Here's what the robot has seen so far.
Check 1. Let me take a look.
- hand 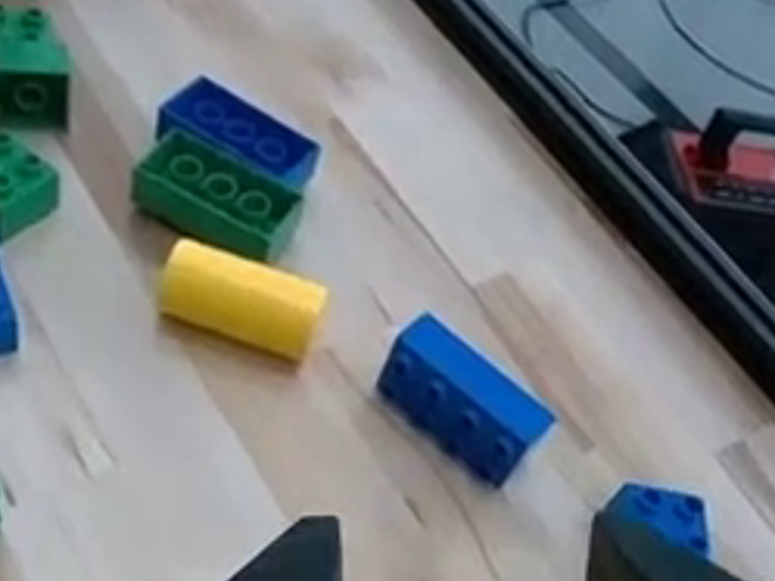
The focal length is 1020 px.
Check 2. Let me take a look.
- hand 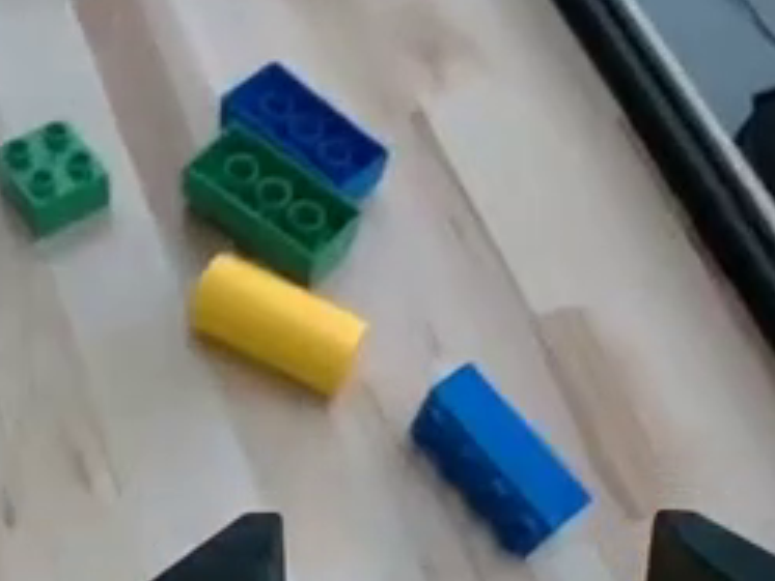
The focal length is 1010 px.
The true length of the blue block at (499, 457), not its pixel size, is 64 mm.
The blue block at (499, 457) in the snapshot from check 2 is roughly 36 mm across.
